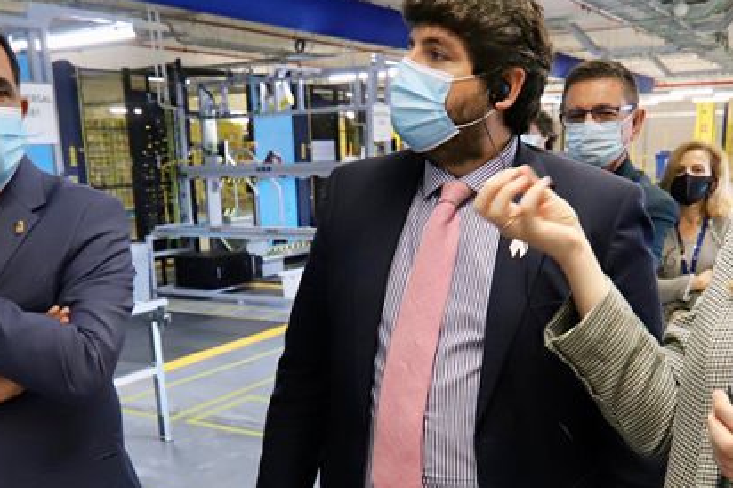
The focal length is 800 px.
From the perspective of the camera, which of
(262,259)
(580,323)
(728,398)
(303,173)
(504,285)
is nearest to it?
(728,398)

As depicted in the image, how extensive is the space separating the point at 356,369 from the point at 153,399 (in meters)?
5.57

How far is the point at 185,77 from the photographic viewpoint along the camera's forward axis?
8.73 meters

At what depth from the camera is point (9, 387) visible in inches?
63.5

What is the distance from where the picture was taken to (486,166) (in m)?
1.70

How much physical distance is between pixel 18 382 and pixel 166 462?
3.93 m

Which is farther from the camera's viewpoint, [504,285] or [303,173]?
[303,173]

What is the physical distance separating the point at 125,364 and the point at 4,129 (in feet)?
20.5

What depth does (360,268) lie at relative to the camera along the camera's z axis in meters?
1.66

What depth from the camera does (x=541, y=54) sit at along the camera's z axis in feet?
5.58

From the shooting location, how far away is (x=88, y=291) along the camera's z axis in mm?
1750

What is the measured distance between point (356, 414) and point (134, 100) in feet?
40.6

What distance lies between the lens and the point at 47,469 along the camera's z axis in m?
1.67

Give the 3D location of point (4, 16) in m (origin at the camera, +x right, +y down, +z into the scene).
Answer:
(-2.26, -1.37, 5.31)

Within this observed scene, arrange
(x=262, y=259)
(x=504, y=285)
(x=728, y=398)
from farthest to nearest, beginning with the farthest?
(x=262, y=259), (x=504, y=285), (x=728, y=398)

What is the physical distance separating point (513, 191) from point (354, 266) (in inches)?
18.8

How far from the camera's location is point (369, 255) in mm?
1657

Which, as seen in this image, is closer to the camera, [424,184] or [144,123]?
[424,184]

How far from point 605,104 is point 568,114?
18 cm

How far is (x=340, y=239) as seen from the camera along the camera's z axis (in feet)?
5.70

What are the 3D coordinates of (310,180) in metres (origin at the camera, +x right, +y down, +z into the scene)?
(-0.94, -0.98, 13.86)

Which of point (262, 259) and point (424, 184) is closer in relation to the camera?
point (424, 184)

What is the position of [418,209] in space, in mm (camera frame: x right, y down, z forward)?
(109, -62, 1694)
